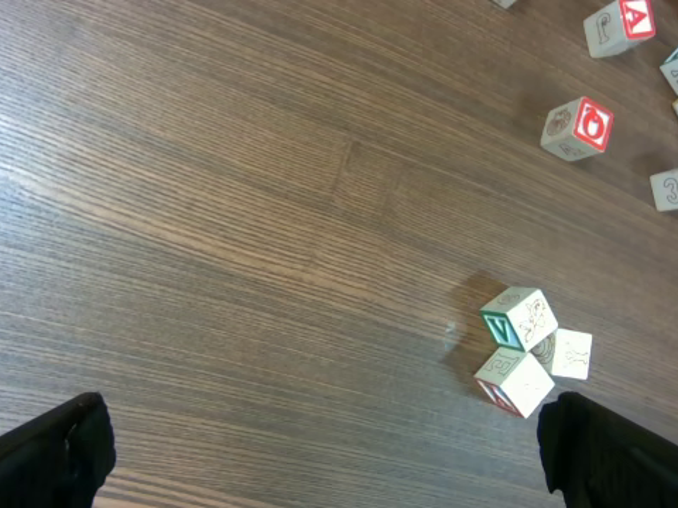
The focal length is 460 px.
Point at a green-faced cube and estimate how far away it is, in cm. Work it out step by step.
Pixel: (519, 316)
Opposite edges: (505, 291), (533, 347)
Size in pixels = sqrt((533 - 505)**2 + (347 - 291)**2) = 63 px
Actual size ~ 3.9 cm
Depth = focal length * actual size / size in pixels = 460 * 3.9 / 63 = 28.5 cm
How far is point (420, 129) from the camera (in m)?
0.301
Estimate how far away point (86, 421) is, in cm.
8.8
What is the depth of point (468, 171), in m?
0.311
